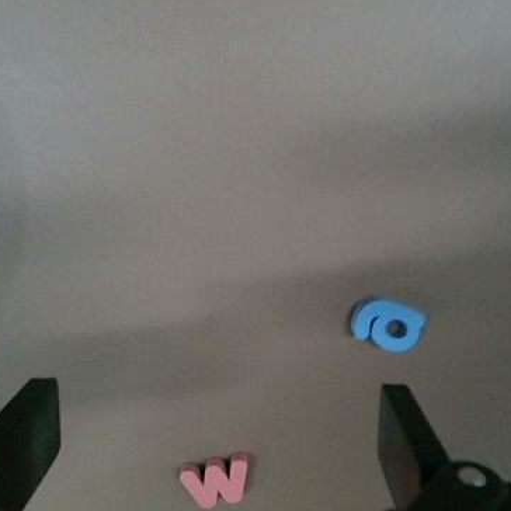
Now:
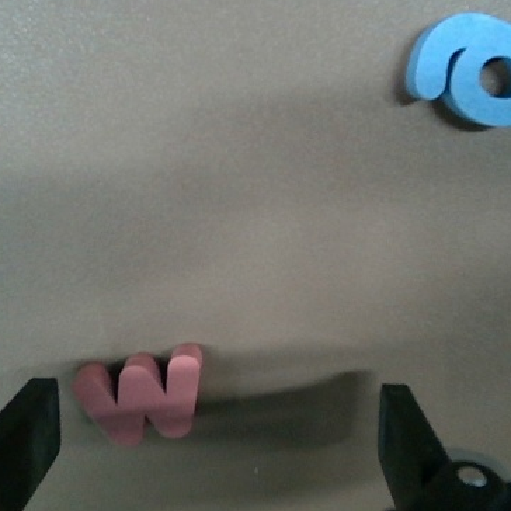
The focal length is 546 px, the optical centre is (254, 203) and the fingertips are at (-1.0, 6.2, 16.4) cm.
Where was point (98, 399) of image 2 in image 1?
[194, 483]
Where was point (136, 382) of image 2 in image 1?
[213, 474]
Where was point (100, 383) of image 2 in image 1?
[194, 474]
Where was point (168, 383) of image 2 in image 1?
[230, 474]
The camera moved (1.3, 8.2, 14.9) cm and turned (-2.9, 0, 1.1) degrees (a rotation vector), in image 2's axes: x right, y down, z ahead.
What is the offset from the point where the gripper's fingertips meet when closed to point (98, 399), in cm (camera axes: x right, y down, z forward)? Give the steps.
In image 1: (194, 483)
Lens distortion: small
Corrected for the turn = (194, 483) rotated by (2.9, 0, -1.1) degrees = (200, 450)
Shift in x = 200 - 98 = 102 px
Pixels from centre = 200 - 254 = -54 px
Depth = (focal length × move right - pixels from centre × move ahead) / shift = (546 × 1.3 - (-54) × 14.9) / 102 = (709.8 - (-804.6)) / 102 = 1514.4 / 102 = 14.8 cm
Right of the camera = (x - centre x) × depth / focal length = (98 - 254) × 14.8 / 546 = -4.2 cm
Down from the camera = (y - centre y) × depth / focal length = (399 - 203) × 14.8 / 546 = 5.3 cm
Offset = (right, down, depth) - fingertips = (-4.2, 5.3, 14.8) - (-1.0, 6.2, 16.4) = (-3.2, -0.9, -1.6) cm
Between the fingers? maybe
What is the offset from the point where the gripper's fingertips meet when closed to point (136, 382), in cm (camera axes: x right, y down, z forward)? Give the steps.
In image 1: (213, 474)
Lens distortion: small
Corrected for the turn = (213, 474) rotated by (2.9, 0, -1.1) degrees = (219, 441)
Shift in x = 219 - 136 = 83 px
Pixels from centre = 219 - 254 = -35 px
Depth = (focal length × move right - pixels from centre × move ahead) / shift = (546 × 1.3 - (-35) × 14.9) / 83 = (709.8 - (-521.5)) / 83 = 1231.3 / 83 = 14.8 cm
Right of the camera = (x - centre x) × depth / focal length = (136 - 254) × 14.8 / 546 = -3.2 cm
Down from the camera = (y - centre y) × depth / focal length = (382 - 203) × 14.8 / 546 = 4.9 cm
Offset = (right, down, depth) - fingertips = (-3.2, 4.9, 14.8) - (-1.0, 6.2, 16.4) = (-2.2, -1.3, -1.6) cm
Between the fingers? maybe
